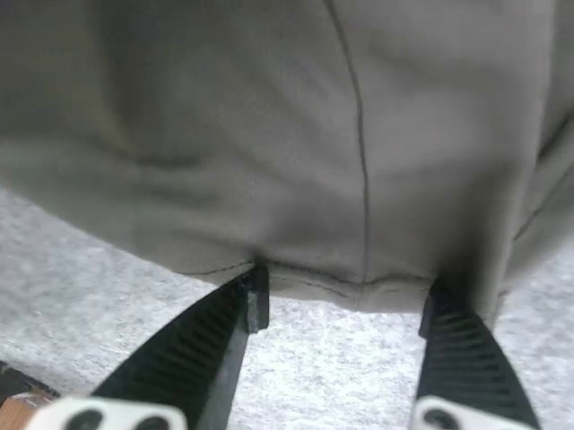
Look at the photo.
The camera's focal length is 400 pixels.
The real-world distance between point (120, 275) and point (231, 78) is approximately 8.7 centimetres.
Point (120, 275) has a depth from the camera of 13.9 centimetres.
Seen from the camera, point (473, 406) lies at a depth of 7.7 centimetres.
Measured from the camera, point (549, 361) is 13.9 centimetres away.
The direct distance between point (197, 335) and point (473, 406) works out to 6.1 centimetres.
Measured from the camera, point (231, 78) is 8.5 centimetres away.
From where the picture was taken, point (197, 335) is about 9.7 centimetres away.
The distance between the lens and point (442, 84) is 7.9 centimetres.
